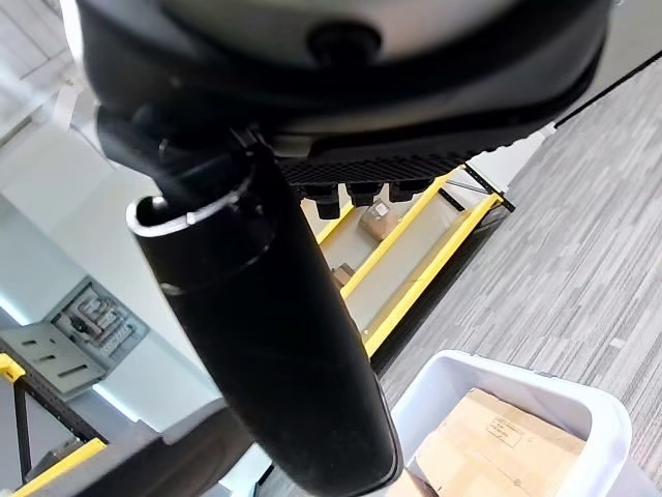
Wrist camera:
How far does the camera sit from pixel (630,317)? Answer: roughly 0.887 m
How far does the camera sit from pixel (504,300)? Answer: roughly 1.450 m
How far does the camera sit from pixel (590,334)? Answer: roughly 0.952 m
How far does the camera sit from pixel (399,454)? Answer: roughly 0.106 m
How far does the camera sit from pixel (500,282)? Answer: roughly 1.583 m
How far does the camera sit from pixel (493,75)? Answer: roughly 0.051 m
